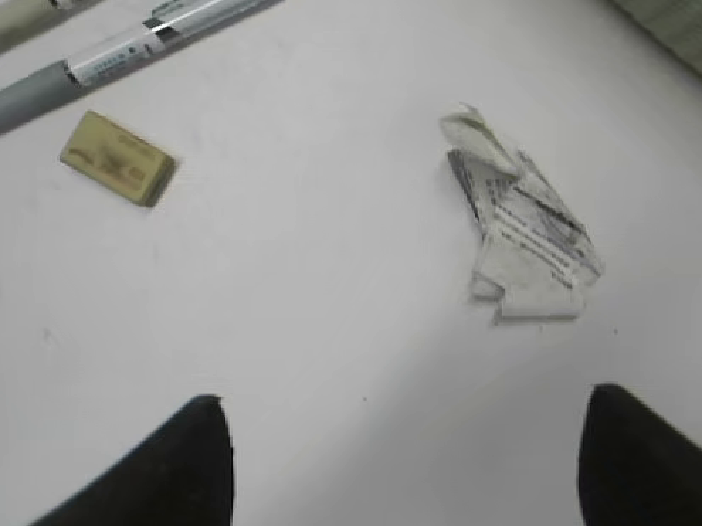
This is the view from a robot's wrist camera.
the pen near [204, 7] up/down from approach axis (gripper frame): up: 6.4 cm
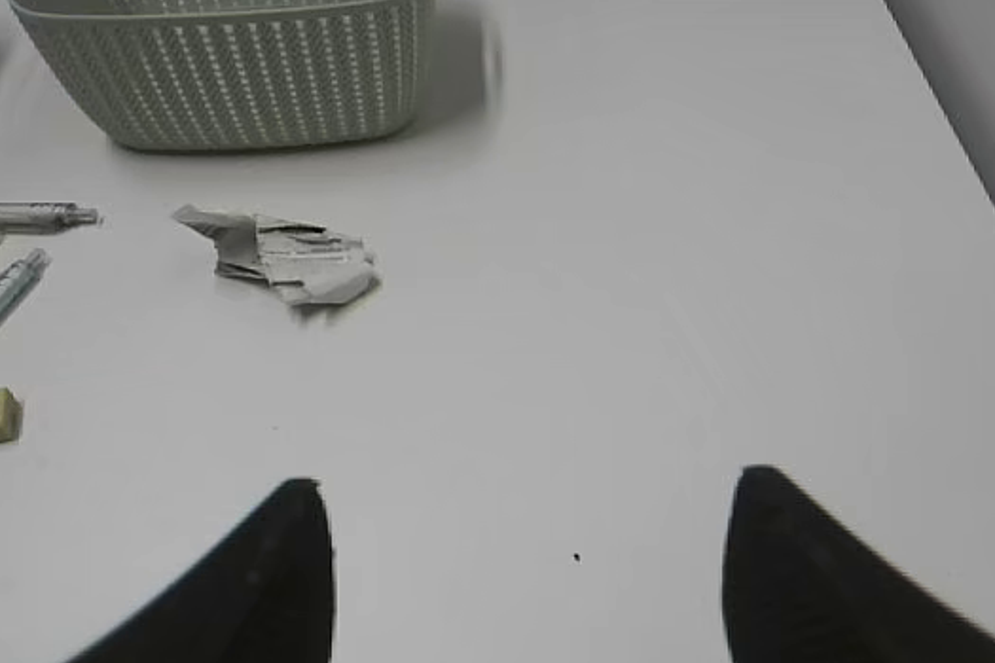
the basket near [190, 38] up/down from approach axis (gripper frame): up: 2.4 cm
